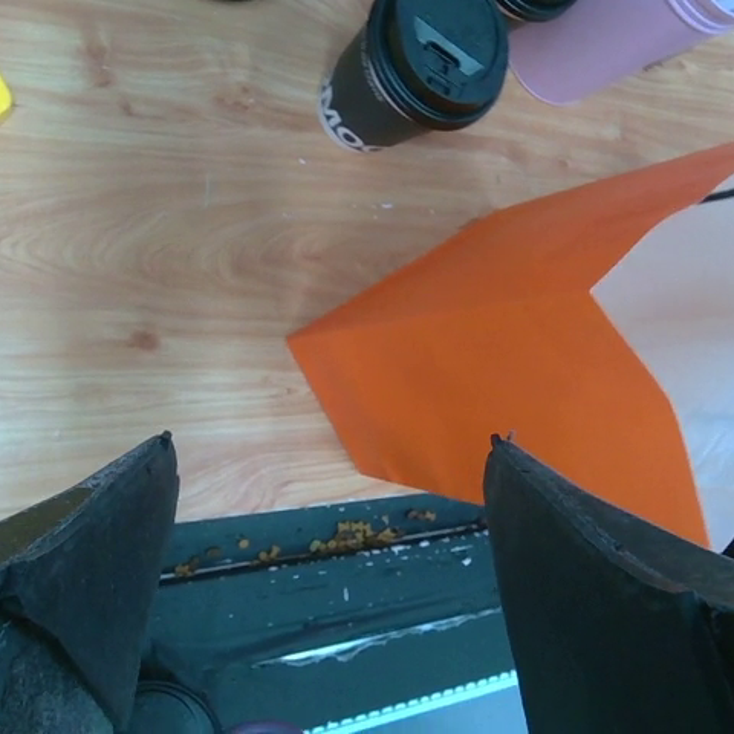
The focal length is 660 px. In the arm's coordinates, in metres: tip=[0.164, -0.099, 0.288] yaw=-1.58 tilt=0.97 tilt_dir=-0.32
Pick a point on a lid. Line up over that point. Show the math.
Lid: at (447, 34)
Going straight down, the gripper lands at: (140, 405)
Error right in the image ≈ 0.141 m
Error up in the image ≈ 0.208 m
Image right, in the arm's axes = (cos(yaw), sin(yaw)) = (cos(-1.58), sin(-1.58)) = (-0.009, -1.000)
Image up, in the arm's axes = (-sin(yaw), cos(yaw)) = (1.000, -0.009)
Move = error right * image right + error up * image up = 0.141 * (-0.009, -1.000) + 0.208 * (1.000, -0.009) = (0.207, -0.143) m
Goal = tip + move = (0.164, -0.099) + (0.207, -0.143) = (0.371, -0.242) m
Distance to move = sqrt(0.207^2 + (-0.143)^2) = 0.252 m
Lined up before the move (within 0.02 m)? 0.252 >= 0.02, so no
